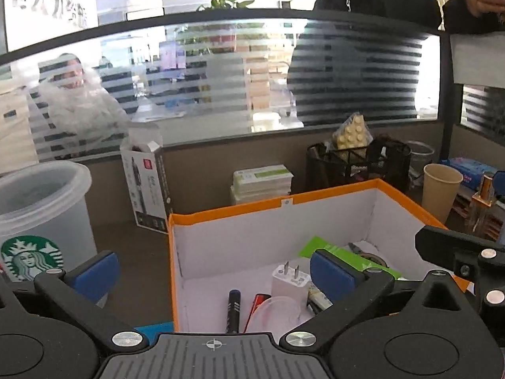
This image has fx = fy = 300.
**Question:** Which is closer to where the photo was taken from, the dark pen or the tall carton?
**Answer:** The dark pen.

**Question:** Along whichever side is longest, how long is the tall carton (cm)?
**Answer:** 17.4 centimeters.

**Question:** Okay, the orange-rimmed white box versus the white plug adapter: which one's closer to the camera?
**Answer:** The white plug adapter.

